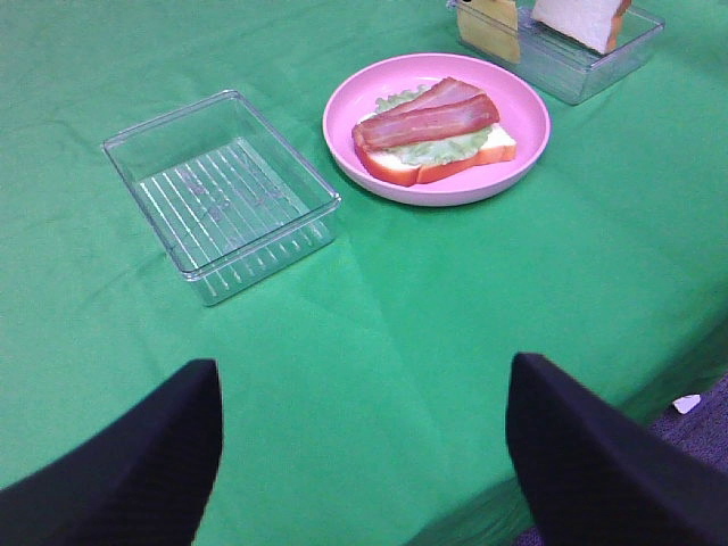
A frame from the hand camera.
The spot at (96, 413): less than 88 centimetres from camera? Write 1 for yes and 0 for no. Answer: 1
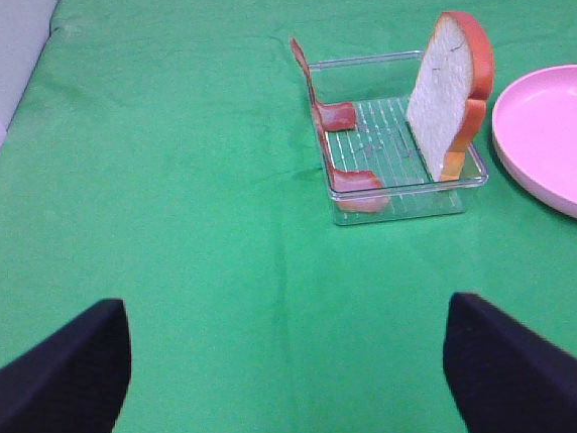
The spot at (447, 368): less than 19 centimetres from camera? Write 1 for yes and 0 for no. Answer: 1
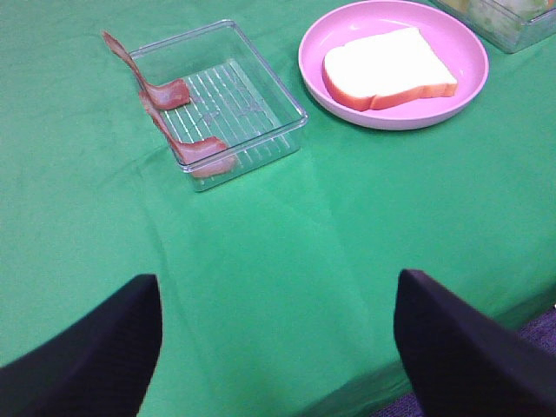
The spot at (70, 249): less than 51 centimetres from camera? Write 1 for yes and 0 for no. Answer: 1
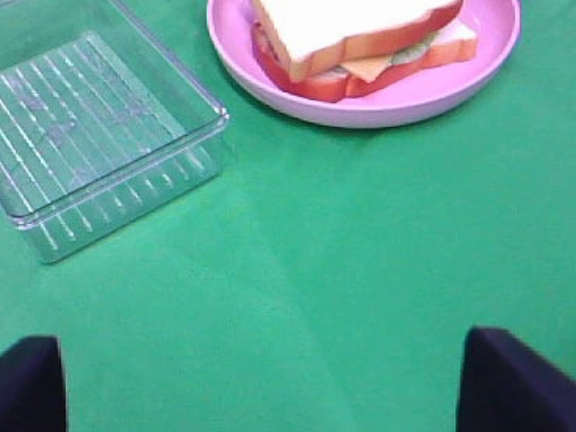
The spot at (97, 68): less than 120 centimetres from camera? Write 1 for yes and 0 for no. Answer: 1
